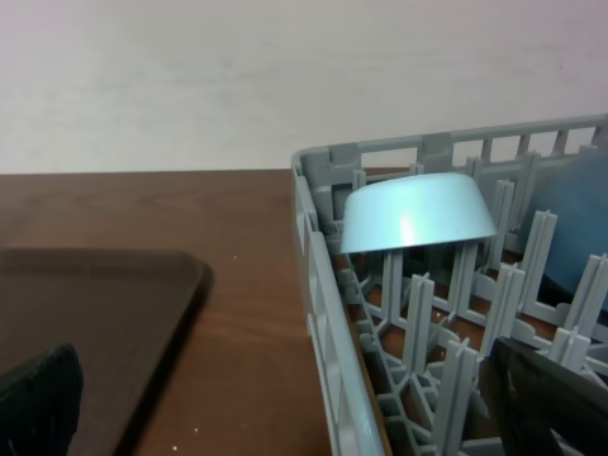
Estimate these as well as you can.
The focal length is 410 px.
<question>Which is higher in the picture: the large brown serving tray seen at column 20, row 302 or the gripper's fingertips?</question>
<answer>In the picture, the large brown serving tray seen at column 20, row 302 appears higher than the gripper's fingertips.</answer>
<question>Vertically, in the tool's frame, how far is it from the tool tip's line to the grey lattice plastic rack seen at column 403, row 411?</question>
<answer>Shift 5 inches down to line up.</answer>
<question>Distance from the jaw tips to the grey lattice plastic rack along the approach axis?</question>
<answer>I'd say 4 inches.</answer>
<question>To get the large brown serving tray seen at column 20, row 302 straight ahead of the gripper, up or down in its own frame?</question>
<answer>You'd move down.</answer>
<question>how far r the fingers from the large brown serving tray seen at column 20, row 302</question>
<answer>Roughly 16 inches.</answer>
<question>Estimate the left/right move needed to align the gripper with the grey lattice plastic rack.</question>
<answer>About 3 inches right.</answer>
